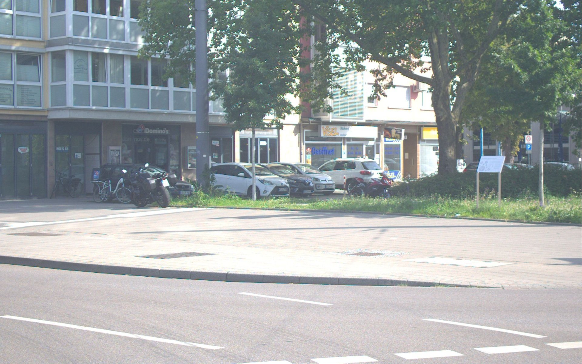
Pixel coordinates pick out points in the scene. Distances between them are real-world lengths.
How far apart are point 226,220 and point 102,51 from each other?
21881 mm

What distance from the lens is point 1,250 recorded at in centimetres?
1536

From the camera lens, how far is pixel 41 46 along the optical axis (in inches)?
1629

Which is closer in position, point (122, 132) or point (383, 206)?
point (383, 206)

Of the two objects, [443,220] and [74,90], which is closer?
[443,220]

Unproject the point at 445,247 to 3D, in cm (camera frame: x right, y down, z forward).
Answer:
(237, 105, 1575)

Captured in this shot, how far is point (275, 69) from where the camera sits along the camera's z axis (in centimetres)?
3042

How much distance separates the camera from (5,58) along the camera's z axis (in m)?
39.7

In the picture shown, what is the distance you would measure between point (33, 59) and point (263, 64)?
1381cm

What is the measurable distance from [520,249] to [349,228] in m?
4.14

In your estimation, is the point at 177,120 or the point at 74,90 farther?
the point at 177,120

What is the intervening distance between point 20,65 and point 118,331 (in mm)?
33807

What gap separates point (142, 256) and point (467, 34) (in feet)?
89.0

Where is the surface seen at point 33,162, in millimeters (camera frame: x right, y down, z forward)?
(-9927, -621, 40346)

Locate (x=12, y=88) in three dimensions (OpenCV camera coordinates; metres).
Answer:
(-10.61, -3.41, 39.92)

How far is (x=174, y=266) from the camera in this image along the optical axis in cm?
1324

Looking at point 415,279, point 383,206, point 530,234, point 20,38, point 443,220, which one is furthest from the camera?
point 20,38

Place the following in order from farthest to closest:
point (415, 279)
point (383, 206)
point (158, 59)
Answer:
point (158, 59), point (383, 206), point (415, 279)

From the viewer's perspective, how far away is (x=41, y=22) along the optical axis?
40.9 meters

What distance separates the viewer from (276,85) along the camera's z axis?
1176 inches

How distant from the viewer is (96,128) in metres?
44.0

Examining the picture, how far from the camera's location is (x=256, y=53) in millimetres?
29950

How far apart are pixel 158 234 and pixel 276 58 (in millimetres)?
13532
